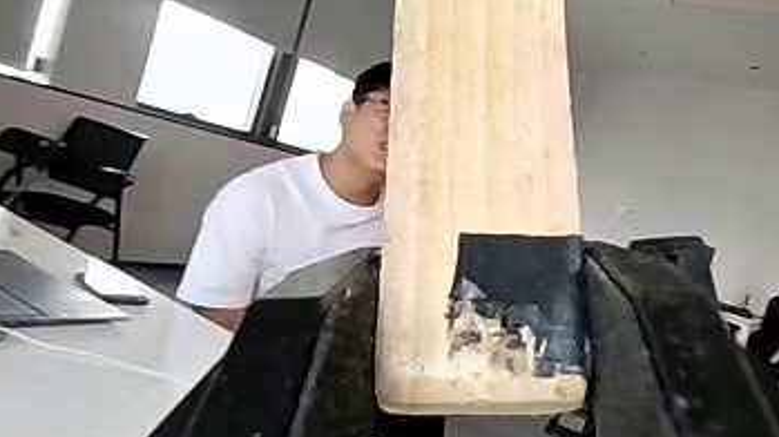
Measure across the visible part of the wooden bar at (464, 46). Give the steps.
Physical span ≈ 2.8 cm
Edge pixels: (393, 46), (565, 46)
Span in pixels = 565 − 393 = 172 px
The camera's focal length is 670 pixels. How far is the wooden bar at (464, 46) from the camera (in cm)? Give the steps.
Distance = focal length × physical span ÷ span in pixels = 670 × 2.8 ÷ 172 = 10.9 cm
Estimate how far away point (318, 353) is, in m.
0.067
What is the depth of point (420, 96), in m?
0.107
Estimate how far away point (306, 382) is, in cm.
6.4
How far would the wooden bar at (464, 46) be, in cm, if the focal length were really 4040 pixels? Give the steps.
Distance = focal length × physical span ÷ span in pixels = 4040 × 2.8 ÷ 172 = 65.8 cm
